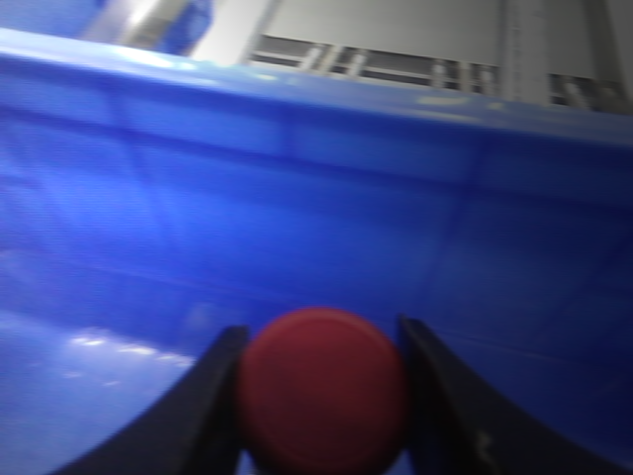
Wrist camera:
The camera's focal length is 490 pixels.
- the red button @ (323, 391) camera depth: 99 mm
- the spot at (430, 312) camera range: 264 mm
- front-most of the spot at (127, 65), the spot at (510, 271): the spot at (127, 65)
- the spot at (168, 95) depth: 185 mm
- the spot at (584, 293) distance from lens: 223 mm
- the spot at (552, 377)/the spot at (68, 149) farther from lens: the spot at (552, 377)
